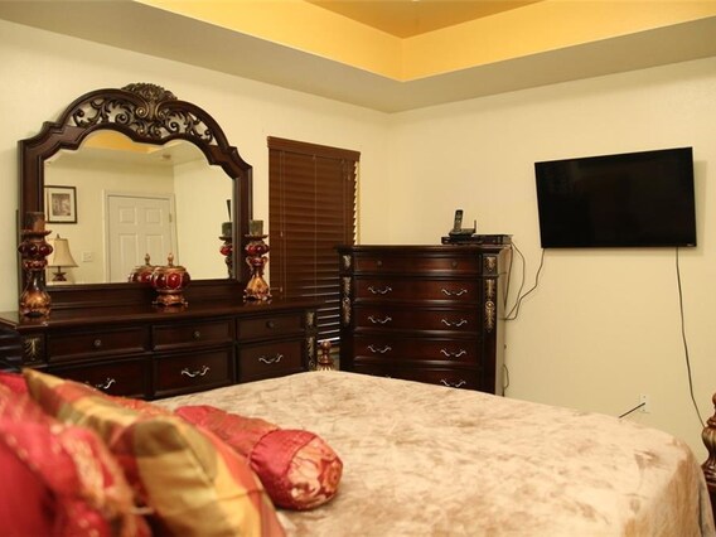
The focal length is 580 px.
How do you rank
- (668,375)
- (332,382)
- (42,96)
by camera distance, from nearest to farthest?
(332,382), (42,96), (668,375)

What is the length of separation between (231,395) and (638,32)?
277 centimetres

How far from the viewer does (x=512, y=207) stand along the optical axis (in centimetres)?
420

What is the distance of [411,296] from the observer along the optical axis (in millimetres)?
3912

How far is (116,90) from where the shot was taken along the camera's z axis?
3192mm

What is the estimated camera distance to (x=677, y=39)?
123 inches

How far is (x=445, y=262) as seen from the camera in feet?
12.6

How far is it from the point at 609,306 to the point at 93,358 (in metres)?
3.10

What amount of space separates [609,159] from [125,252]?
3.01 m

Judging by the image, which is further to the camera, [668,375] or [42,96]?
[668,375]

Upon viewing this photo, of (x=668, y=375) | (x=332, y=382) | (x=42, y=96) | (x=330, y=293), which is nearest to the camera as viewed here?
(x=332, y=382)

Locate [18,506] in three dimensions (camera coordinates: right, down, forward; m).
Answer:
(-0.42, 0.30, 0.73)

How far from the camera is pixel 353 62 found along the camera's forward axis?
12.1 ft

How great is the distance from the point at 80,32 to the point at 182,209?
1.07m

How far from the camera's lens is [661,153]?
3.47 meters

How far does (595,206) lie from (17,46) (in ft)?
11.3

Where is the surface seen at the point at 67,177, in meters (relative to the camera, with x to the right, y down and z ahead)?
(-1.52, -0.48, 3.07)

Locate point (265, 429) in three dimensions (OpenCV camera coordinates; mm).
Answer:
(-210, 365, 1317)

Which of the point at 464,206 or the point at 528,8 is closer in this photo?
the point at 528,8

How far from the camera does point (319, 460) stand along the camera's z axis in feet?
4.11

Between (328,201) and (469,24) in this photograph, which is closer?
(469,24)

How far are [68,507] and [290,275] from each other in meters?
3.43

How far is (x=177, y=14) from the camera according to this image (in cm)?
283
